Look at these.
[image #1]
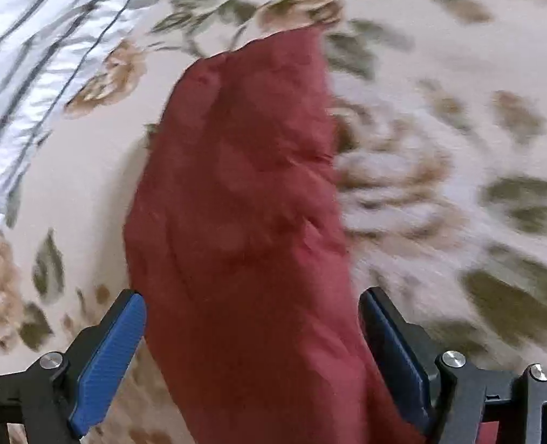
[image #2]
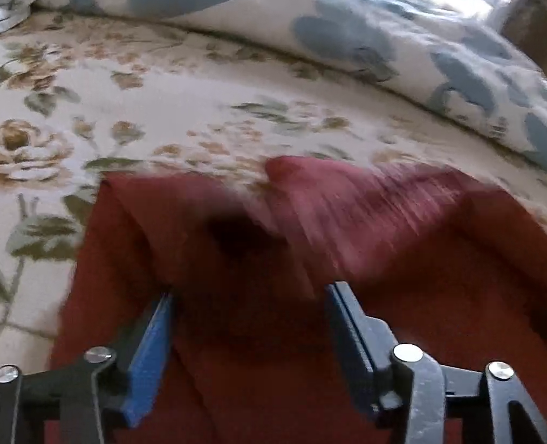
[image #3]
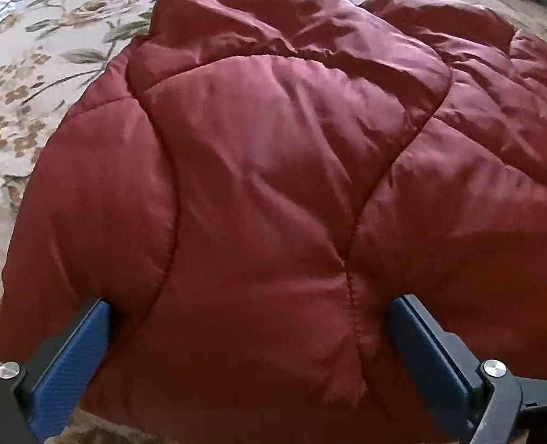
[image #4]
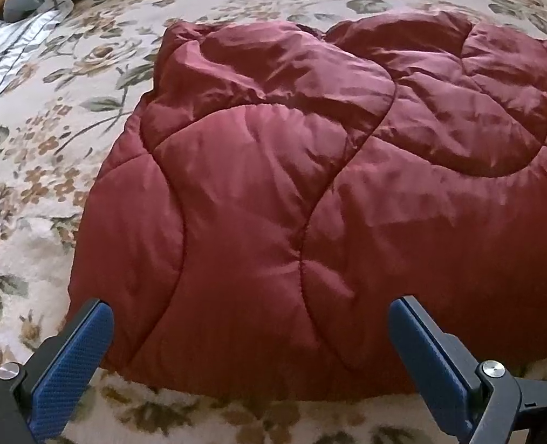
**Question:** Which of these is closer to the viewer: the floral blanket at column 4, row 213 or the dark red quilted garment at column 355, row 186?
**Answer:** dark red quilted garment

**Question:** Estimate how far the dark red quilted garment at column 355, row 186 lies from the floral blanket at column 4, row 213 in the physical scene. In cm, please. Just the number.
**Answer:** 45.0

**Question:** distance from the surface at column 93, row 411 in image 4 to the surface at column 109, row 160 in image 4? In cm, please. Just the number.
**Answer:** 20.7

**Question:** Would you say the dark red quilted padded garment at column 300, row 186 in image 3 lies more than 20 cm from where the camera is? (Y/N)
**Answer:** N.

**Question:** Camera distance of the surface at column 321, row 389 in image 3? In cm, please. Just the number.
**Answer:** 9.8

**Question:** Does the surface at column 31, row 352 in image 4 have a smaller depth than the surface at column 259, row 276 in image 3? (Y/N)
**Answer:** N.

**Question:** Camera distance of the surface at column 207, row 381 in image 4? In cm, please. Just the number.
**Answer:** 17.9

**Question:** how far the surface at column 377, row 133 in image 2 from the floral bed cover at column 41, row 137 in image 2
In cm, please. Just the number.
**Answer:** 49.8

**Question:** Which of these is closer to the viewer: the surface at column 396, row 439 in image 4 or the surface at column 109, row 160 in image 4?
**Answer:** surface at column 396, row 439 in image 4

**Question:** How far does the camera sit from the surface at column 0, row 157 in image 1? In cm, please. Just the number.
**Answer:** 30.6

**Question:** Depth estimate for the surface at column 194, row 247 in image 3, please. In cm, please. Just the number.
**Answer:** 11.4

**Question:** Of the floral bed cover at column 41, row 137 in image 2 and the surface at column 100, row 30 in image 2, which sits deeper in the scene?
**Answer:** surface at column 100, row 30 in image 2

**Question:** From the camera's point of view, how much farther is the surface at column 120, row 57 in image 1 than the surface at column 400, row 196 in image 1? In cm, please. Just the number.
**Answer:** 14.4

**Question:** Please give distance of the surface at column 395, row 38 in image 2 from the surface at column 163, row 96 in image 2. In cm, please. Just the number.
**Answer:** 47.4

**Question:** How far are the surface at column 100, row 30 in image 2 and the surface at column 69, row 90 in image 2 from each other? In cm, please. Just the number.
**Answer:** 24.1

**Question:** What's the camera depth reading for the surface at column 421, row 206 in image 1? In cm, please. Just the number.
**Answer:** 18.4

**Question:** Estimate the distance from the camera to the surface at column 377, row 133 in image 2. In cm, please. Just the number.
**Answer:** 54.4

